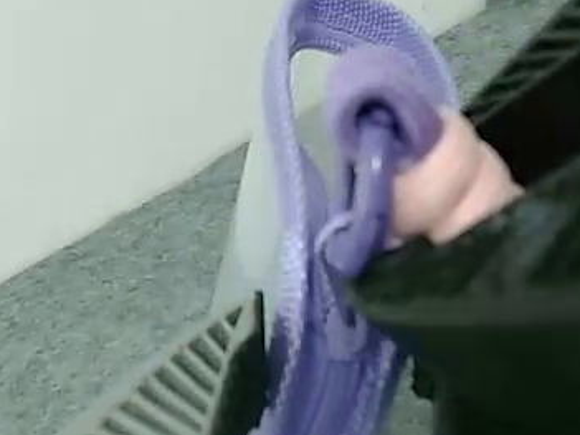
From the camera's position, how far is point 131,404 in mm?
103

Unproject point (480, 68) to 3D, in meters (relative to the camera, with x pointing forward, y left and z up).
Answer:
(0.567, -0.146, 0.115)

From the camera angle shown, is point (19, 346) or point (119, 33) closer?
point (19, 346)

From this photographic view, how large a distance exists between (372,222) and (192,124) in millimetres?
435

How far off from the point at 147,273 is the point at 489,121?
0.368 meters

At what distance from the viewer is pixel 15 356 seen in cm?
41.0

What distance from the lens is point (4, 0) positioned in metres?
0.415

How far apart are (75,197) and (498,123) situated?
418 millimetres

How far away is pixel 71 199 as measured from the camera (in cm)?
47.9

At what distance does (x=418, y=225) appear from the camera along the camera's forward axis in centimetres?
9.1

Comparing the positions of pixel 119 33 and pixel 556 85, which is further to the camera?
pixel 119 33

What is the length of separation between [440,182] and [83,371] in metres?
0.336

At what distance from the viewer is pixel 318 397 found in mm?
124

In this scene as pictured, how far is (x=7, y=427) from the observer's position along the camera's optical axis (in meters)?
0.369

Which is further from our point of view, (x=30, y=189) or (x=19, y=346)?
(x=30, y=189)

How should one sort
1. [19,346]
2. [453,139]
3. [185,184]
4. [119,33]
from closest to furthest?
1. [453,139]
2. [19,346]
3. [119,33]
4. [185,184]

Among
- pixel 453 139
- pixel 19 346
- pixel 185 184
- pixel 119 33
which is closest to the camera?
pixel 453 139

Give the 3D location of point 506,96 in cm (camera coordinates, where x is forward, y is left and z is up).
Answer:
(9.5, -2.8, 1.6)

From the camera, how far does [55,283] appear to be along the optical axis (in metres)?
0.456

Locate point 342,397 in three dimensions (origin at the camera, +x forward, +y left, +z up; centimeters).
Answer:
(12.3, -0.9, -3.0)

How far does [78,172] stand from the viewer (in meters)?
0.477

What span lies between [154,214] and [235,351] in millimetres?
389

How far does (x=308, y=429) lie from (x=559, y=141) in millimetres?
64
